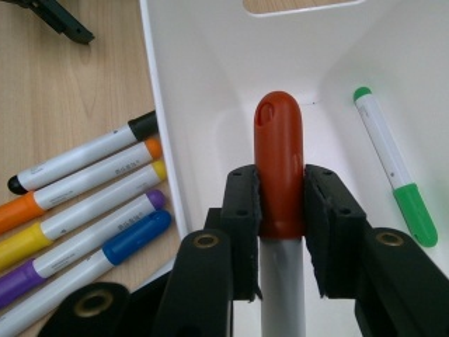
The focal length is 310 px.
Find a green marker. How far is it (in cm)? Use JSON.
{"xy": [394, 164], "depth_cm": 23.1}
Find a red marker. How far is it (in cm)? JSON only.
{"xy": [278, 164], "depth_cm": 9.9}
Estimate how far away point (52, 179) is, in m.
0.209
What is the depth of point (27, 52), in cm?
25.0
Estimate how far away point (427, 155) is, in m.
0.224
